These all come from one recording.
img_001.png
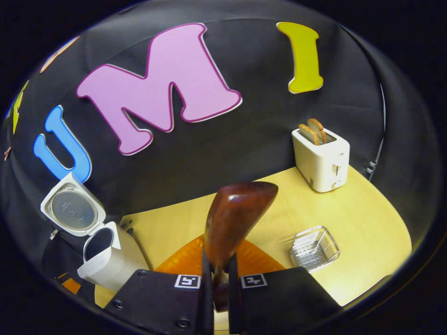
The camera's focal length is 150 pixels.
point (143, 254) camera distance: 41.2 centimeters
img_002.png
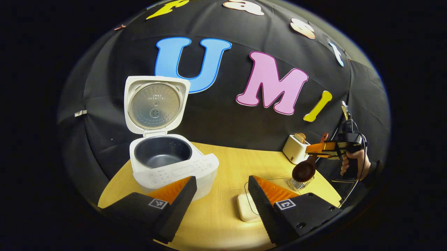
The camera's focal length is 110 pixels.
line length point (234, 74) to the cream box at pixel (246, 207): 59.0 centimeters
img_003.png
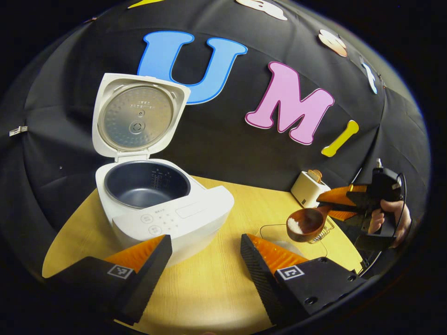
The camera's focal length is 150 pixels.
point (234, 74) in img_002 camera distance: 42.4 centimeters
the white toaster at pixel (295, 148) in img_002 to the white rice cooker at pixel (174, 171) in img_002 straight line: 71.7 centimeters
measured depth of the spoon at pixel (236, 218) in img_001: 6.7 centimeters
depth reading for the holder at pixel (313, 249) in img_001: 24.8 centimeters
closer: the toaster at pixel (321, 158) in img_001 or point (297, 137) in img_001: the toaster at pixel (321, 158) in img_001
